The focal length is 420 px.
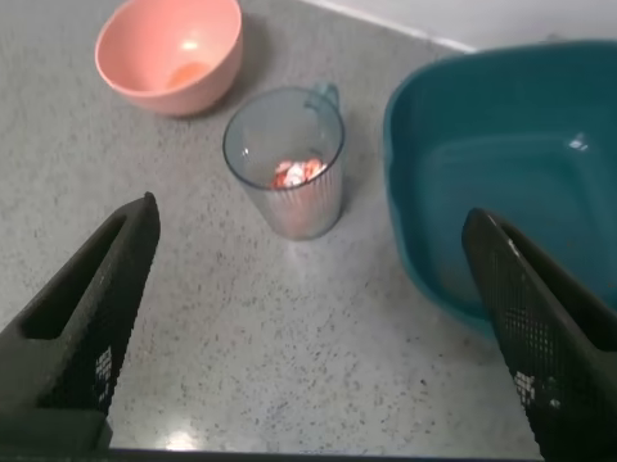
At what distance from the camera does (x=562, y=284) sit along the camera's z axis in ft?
0.310

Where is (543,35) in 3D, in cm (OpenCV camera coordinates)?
(20.7, -17.4, 38.7)

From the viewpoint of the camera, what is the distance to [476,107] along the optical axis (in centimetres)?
35.4

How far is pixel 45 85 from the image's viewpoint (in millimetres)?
490

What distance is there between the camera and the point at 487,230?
0.113 m

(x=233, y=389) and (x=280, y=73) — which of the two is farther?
(x=280, y=73)

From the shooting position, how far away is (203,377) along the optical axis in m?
0.333

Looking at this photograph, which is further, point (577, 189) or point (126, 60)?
point (126, 60)

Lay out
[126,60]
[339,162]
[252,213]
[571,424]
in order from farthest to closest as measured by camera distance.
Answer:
1. [126,60]
2. [252,213]
3. [339,162]
4. [571,424]

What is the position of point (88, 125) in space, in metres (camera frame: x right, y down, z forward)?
(-0.251, -0.121, 0.455)

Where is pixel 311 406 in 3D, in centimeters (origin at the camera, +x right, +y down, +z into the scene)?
(0.2, 13.3, 31.6)

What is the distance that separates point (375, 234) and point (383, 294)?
53mm

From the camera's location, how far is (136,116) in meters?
0.451

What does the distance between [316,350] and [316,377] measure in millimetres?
20

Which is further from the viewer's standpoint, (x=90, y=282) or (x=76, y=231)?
(x=76, y=231)

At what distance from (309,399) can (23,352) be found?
0.902 ft

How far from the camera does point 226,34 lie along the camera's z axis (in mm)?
426

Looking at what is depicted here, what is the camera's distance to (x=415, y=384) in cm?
31.4

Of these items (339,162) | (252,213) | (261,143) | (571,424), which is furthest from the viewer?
(252,213)

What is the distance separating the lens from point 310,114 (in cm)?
31.0

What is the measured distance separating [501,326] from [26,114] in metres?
0.559

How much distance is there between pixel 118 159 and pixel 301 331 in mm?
268

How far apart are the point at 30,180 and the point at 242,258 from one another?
268 millimetres
